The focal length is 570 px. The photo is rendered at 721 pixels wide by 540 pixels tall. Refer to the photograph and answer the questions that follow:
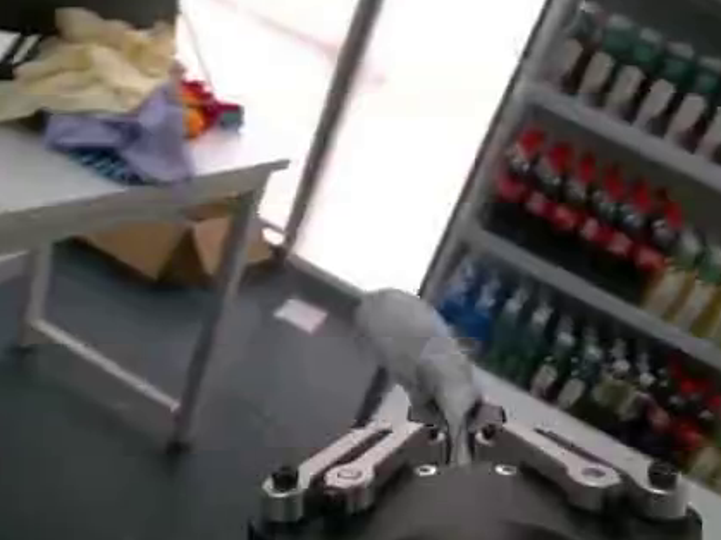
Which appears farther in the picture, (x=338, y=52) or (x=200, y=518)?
(x=338, y=52)

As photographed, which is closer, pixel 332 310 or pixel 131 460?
pixel 131 460

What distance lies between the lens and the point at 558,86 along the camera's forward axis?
1.260m

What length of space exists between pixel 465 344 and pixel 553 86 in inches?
26.04

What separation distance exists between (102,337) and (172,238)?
39.8cm

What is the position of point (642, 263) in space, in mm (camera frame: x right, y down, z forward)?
(653, -14, 1250)

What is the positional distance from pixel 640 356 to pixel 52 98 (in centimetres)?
136.2

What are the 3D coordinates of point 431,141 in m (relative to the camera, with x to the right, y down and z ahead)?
(0.248, -0.443, 1.958)

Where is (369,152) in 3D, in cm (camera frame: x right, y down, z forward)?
(3.7, -42.4, 206.1)

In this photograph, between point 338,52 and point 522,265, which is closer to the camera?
point 522,265

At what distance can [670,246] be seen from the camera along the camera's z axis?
124.1cm

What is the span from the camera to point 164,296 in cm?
191.0

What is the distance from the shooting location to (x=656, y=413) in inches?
51.14

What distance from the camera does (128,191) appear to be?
749 mm

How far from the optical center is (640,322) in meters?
1.254

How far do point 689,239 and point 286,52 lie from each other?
5.072 ft

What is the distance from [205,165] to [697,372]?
125.4 cm

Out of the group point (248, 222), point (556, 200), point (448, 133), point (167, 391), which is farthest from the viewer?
point (448, 133)

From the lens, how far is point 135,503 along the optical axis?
121.3cm

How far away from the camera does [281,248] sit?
227.8cm

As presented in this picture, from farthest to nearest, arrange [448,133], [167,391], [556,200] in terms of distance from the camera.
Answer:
1. [448,133]
2. [167,391]
3. [556,200]

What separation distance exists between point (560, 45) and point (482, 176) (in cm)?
36.7

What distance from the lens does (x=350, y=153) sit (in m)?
2.092
